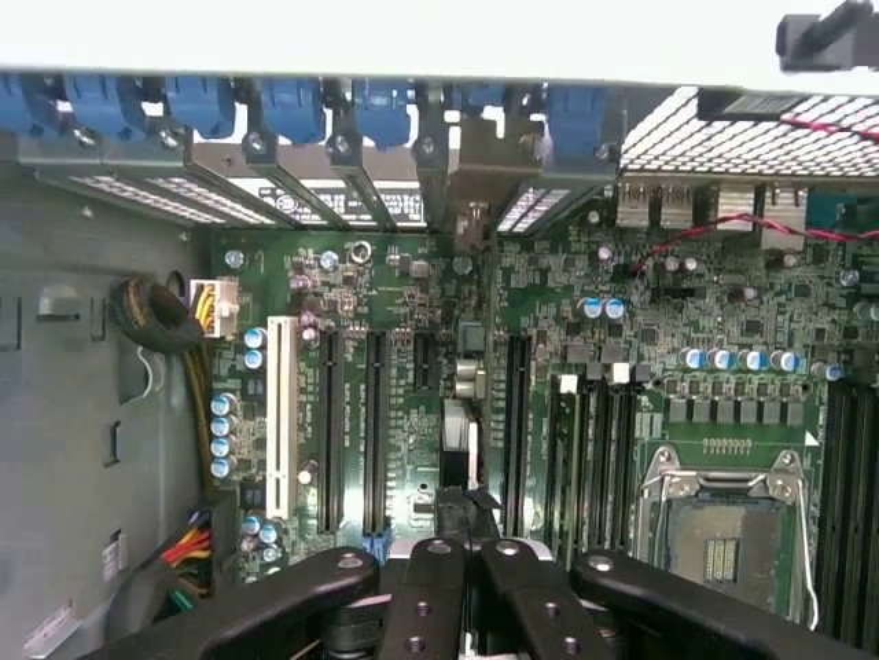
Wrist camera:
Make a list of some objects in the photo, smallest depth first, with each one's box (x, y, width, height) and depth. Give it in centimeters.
blue plastic clip: [65, 74, 82, 68], 11.4 cm
blue plastic clip: [260, 78, 66, 66], 11.4 cm
blue plastic clip: [545, 85, 62, 75], 11.5 cm
blue plastic clip: [165, 76, 71, 63], 11.5 cm
blue plastic clip: [353, 80, 58, 70], 11.7 cm
white expansion slot: [266, 316, 33, 204], 23.0 cm
blue silver capacitor: [604, 298, 21, 22], 23.1 cm
blue silver capacitor: [581, 297, 21, 22], 23.1 cm
blue silver capacitor: [678, 348, 28, 22], 23.1 cm
blue silver capacitor: [769, 351, 30, 22], 23.1 cm
blue silver capacitor: [707, 349, 28, 21], 23.2 cm
blue silver capacitor: [243, 327, 25, 22], 23.3 cm
blue silver capacitor: [243, 349, 22, 21], 23.3 cm
blue silver capacitor: [210, 393, 28, 24], 23.4 cm
black memory slot: [610, 385, 29, 165], 23.6 cm
black memory slot: [503, 336, 29, 200], 23.7 cm
black memory slot: [363, 331, 27, 203], 23.8 cm
blue silver capacitor: [240, 514, 22, 22], 23.8 cm
black memory slot: [317, 331, 28, 201], 24.0 cm

